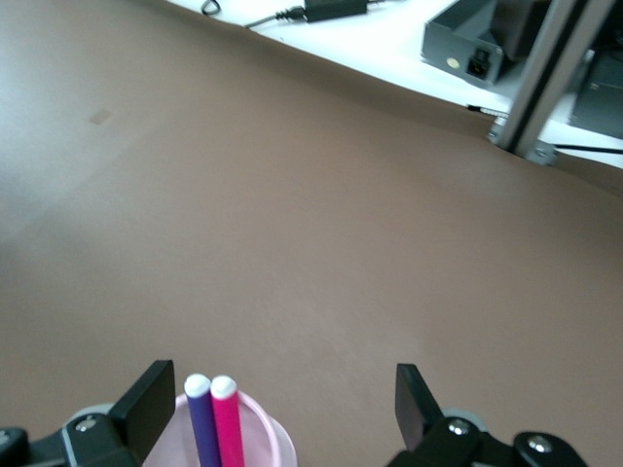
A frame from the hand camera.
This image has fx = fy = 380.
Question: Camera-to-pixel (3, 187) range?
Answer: 50.5 cm

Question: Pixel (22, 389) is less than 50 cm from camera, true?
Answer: Yes

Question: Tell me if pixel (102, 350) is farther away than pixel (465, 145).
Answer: No

